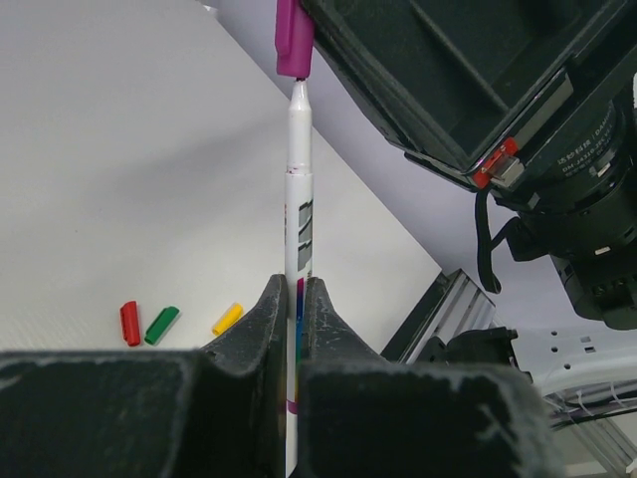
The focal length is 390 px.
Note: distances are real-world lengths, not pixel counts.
Q1. How far are the point at (241, 53) and the point at (252, 121) from each other?
A1. The 3D distance between the point at (241, 53) and the point at (252, 121) comes to 196 millimetres.

Q2. closest to cam between the point at (597, 227) and the point at (241, 53)?
A2. Depth-wise, of the point at (597, 227) and the point at (241, 53), the nearer is the point at (597, 227).

Q3. closer to camera: the point at (252, 121) or the point at (278, 447)?
A3. Of the point at (252, 121) and the point at (278, 447), the camera is closer to the point at (278, 447).

Q4. Report the depth value at the point at (365, 358).
A4. From the look of it, the point at (365, 358) is 76 millimetres from the camera.

